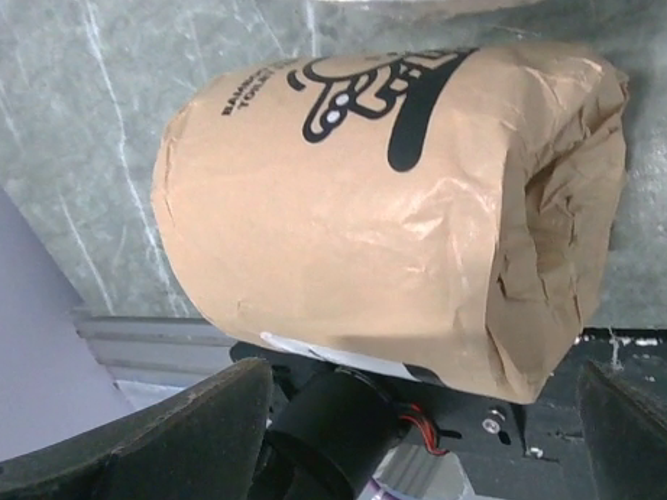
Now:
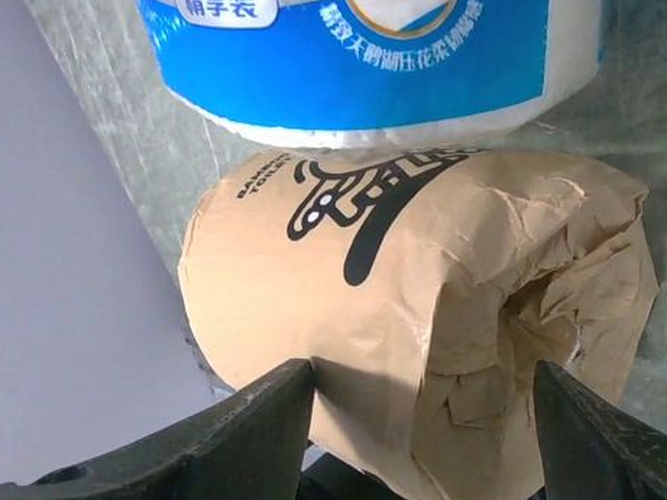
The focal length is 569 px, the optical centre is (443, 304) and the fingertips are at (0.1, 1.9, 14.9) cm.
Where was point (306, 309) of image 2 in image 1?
[344, 206]
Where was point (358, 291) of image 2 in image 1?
[409, 175]
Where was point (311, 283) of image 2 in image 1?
[349, 179]
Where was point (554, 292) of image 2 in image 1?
[558, 177]
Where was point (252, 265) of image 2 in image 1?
[263, 176]
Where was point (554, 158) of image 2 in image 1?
[556, 46]
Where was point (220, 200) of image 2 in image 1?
[198, 121]
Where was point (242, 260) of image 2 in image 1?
[249, 174]
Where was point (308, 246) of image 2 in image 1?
[336, 144]
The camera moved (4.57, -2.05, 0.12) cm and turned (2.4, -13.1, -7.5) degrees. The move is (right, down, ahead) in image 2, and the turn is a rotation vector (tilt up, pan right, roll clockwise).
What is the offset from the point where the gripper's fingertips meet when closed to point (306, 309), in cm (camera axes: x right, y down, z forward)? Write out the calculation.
In image 1: (344, 206)
Lens distortion: small
With the camera's turn undone = (344, 206) rotated by (-2.4, 13.1, 7.5) degrees = (487, 228)
Parallax in x = 487 - 306 = 181 px
Pixels from centre = 487 - 443 = 44 px
Depth = (focal length * move right - pixels from centre * move ahead) / parallax = (569 * 4.57 - 44 * 0.12) / 181 = (2600.33 - 5.28) / 181 = 2595.05 / 181 = 14.3 cm
Right of the camera = (x - centre x) * depth / focal length = (306 - 443) * 14.3 / 569 = -3.4 cm
Down from the camera = (y - centre y) * depth / focal length = (309 - 304) * 14.3 / 569 = 0.1 cm
From the fingertips = (right, down, depth) - fingertips = (-3.4, 0.1, 14.3) - (0.1, 1.9, 14.9) = (-3.5, -1.8, -0.6) cm
Would the fingertips close on that exact spot? maybe
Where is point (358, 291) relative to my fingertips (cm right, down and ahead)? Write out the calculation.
In image 1: (409, 175)
Lens distortion: small
With the camera's turn undone = (409, 175) rotated by (-2.4, 13.1, 7.5) degrees = (555, 203)
Parallax in x = 555 - 358 = 197 px
Pixels from centre = 555 - 443 = 112 px
Depth = (focal length * move right - pixels from centre * move ahead) / parallax = (569 * 4.57 - 112 * 0.12) / 197 = (2600.33 - 13.44) / 197 = 2586.89 / 197 = 13.1 cm
Right of the camera = (x - centre x) * depth / focal length = (358 - 443) * 13.1 / 569 = -2.0 cm
Down from the camera = (y - centre y) * depth / focal length = (291 - 304) * 13.1 / 569 = -0.3 cm
From the fingertips = (right, down, depth) - fingertips = (-2.0, -0.3, 13.1) - (0.1, 1.9, 14.9) = (-2.1, -2.2, -1.8) cm
Would the fingertips close on that exact spot? no
